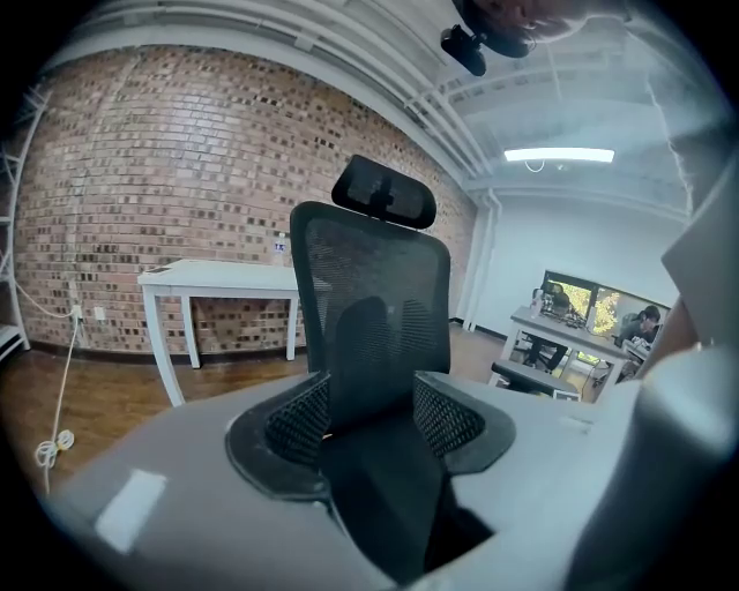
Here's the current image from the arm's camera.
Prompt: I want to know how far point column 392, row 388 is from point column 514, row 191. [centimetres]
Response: 305.6 centimetres

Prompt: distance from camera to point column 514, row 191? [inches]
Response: About 75.0 inches from the camera.

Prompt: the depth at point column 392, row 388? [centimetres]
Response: Maybe 40.8 centimetres.

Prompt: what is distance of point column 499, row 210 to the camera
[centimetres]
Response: About 239.2 centimetres from the camera.

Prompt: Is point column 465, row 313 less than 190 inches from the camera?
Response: Yes

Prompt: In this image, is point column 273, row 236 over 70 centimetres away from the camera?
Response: Yes

